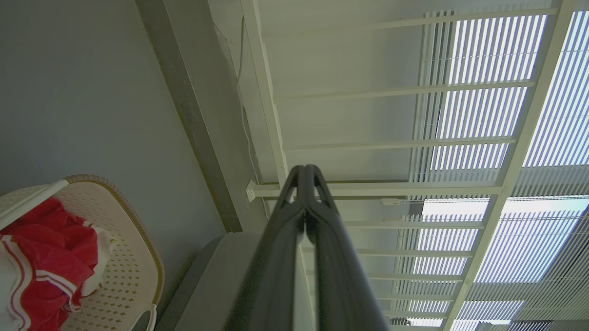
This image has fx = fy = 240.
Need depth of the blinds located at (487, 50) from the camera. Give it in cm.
66.7cm
